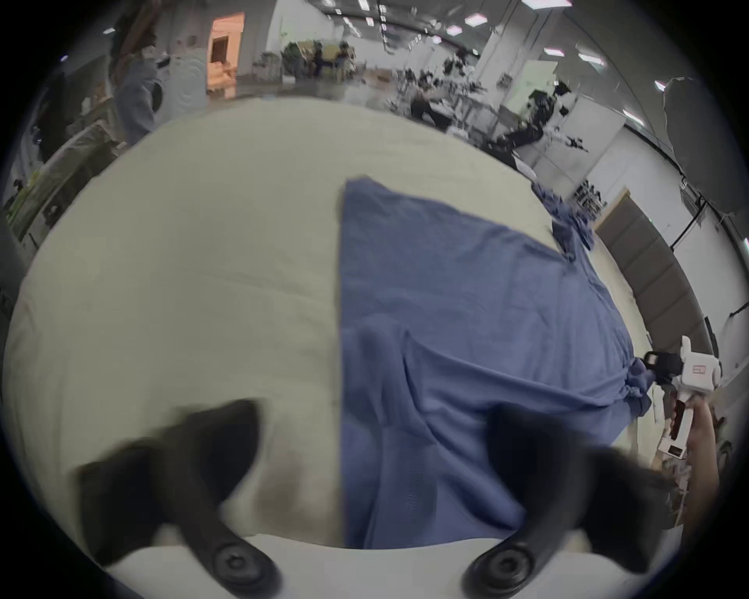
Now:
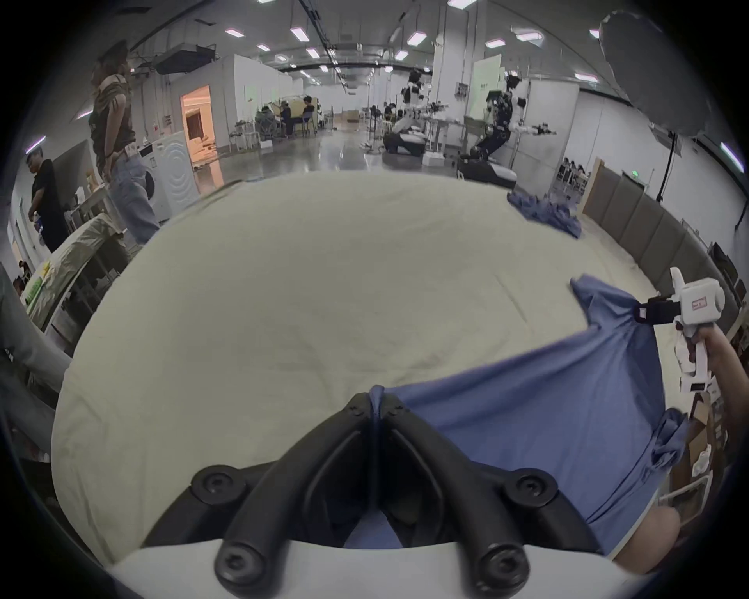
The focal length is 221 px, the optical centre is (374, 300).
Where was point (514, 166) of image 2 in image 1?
[536, 167]
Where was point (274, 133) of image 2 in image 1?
[298, 70]
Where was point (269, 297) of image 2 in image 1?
[250, 197]
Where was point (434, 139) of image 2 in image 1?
[462, 118]
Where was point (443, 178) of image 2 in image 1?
[470, 147]
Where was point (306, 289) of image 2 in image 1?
[299, 196]
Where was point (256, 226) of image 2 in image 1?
[258, 133]
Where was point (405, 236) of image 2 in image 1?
[426, 177]
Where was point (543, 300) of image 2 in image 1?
[559, 291]
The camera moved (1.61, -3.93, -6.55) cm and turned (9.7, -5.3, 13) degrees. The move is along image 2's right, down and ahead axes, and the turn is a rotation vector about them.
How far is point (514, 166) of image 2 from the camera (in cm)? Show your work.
Match in image 1: (536, 167)
Lens distortion: too large to triangulate
Estimated depth ≈ 259.0 cm
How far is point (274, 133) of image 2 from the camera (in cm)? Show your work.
Match in image 1: (298, 70)
Lens distortion: too large to triangulate
Estimated depth ≈ 440.2 cm
